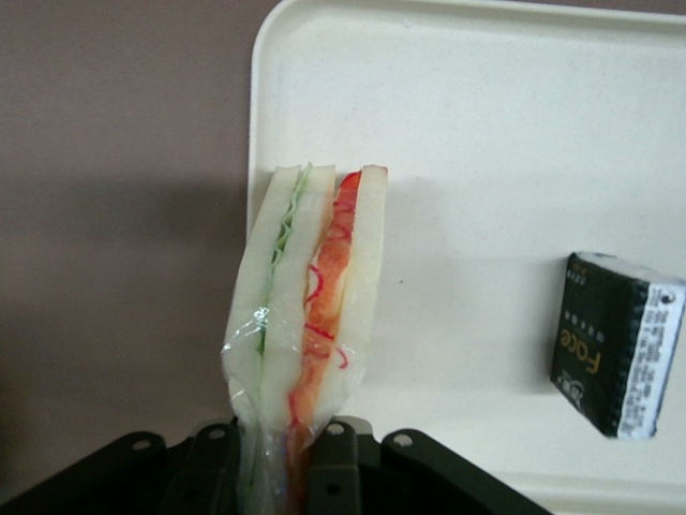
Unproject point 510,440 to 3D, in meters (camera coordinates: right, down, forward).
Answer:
(0.098, 0.105, 0.245)

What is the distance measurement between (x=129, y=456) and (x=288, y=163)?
0.487ft

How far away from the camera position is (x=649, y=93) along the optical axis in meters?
0.203

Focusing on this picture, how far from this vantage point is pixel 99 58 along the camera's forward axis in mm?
202

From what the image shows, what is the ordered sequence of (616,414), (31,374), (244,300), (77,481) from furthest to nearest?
(31,374)
(616,414)
(244,300)
(77,481)

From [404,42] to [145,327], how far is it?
0.667 ft

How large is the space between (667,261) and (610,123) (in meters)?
0.081

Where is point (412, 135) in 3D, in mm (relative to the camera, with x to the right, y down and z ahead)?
(33, -64, 208)

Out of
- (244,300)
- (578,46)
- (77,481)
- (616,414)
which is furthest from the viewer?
(578,46)

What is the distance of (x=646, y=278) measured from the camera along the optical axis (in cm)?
16.3

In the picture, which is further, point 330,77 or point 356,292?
point 330,77

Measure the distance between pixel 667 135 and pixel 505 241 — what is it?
9.4 centimetres

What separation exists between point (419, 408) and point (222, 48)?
0.218 meters

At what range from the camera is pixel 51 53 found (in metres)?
0.202

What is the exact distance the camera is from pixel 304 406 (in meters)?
0.116

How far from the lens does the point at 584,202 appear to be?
21.4 cm

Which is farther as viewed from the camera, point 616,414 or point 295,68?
point 295,68

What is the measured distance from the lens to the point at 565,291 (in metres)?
0.218

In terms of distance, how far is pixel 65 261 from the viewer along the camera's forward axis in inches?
8.84

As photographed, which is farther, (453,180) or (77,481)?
(453,180)

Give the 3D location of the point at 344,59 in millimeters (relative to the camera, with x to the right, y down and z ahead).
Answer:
(-1, -98, 200)

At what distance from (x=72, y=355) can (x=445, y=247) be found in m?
0.219

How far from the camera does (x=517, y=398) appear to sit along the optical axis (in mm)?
239
